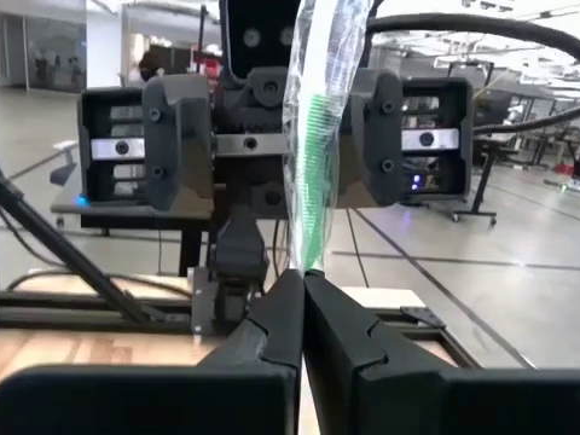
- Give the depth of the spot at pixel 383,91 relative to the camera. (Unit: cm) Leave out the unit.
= 16.8
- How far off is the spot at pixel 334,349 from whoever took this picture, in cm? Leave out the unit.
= 7.3
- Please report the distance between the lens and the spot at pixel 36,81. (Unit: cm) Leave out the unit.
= 461.4
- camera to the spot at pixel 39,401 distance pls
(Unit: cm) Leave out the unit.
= 3.4
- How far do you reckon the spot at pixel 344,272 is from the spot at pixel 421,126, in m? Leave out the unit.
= 2.825
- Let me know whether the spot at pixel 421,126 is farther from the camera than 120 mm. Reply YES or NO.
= YES.
